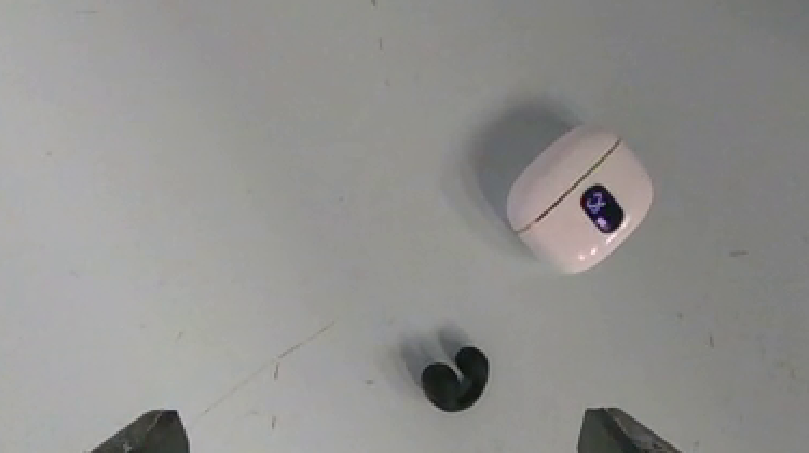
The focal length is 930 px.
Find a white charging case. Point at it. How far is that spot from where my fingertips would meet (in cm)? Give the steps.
Where the fingertips would meet: pixel (382, 431), depth ≈ 14.9 cm
White charging case: pixel (579, 201), depth ≈ 34.2 cm
Ahead = object depth − fingertip depth = 34.2 − 14.9 = 19.3 cm
Right of the fingertips ≈ 7.0 cm
Down from the fingertips ≈ -6.0 cm
Straight-line distance = √(ahead² + right² + down²) = √(19.3² + 7.0² + (-6.0)²) = 21.4 cm
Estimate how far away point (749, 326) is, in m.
0.383
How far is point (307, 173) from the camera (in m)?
0.347
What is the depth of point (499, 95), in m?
0.360
